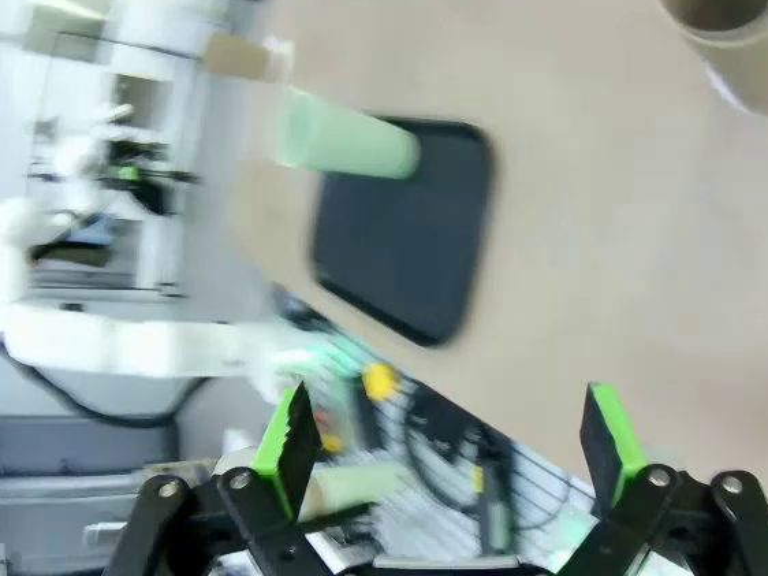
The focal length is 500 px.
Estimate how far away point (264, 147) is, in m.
0.940
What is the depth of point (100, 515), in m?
2.794
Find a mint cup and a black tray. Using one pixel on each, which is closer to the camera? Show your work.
Mint cup: at (325, 137), depth ~ 51.3 cm
Black tray: at (396, 246), depth ~ 63.9 cm
Compare the depths: 51.3 < 63.9
Answer: mint cup
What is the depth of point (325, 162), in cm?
54.3
